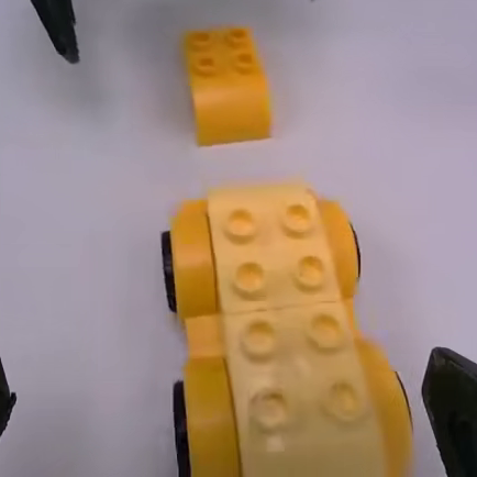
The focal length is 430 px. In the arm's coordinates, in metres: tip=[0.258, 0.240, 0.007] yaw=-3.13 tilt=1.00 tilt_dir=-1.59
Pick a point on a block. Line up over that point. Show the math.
Block: pixel (229, 86)
Going straight down, the gripper lands at: (214, 388)
Error right in the image ≈ 0.006 m
Error up in the image ≈ 0.117 m
Image right, in the arm's axes = (cos(yaw), sin(yaw)) = (cos(-3.13), sin(-3.13)) = (-1.000, -0.012)
Image up, in the arm's axes = (-sin(yaw), cos(yaw)) = (0.012, -1.000)
Move = error right * image right + error up * image up = 0.006 * (-1.000, -0.012) + 0.117 * (0.012, -1.000) = (-0.005, -0.117) m
Target = tip + move = (0.258, 0.240) + (-0.005, -0.117) = (0.253, 0.123) m
Distance to move = sqrt((-0.005)^2 + (-0.117)^2) = 0.117 m
Lined up before moving (within 0.02 m)? 0.117 >= 0.02, so no
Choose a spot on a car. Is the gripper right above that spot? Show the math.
Car: pixel (284, 324)
Going straight down, the gripper lands at: (214, 388)
Error right in the image ≈ 0.017 m
Error up in the image ≈ 0.014 m
Image right, in the arm's axes = (cos(yaw), sin(yaw)) = (cos(-3.13), sin(-3.13)) = (-1.000, -0.012)
Image up, in the arm's axes = (-sin(yaw), cos(yaw)) = (0.012, -1.000)
Move = error right * image right + error up * image up = 0.017 * (-1.000, -0.012) + 0.014 * (0.012, -1.000) = (-0.017, -0.014) m
Target = tip + move = (0.258, 0.240) + (-0.017, -0.014) = (0.241, 0.226) m
Distance to move = sqrt((-0.017)^2 + (-0.014)^2) = 0.022 m
Lined up (within 0.02 m)? 0.022 >= 0.02, so no
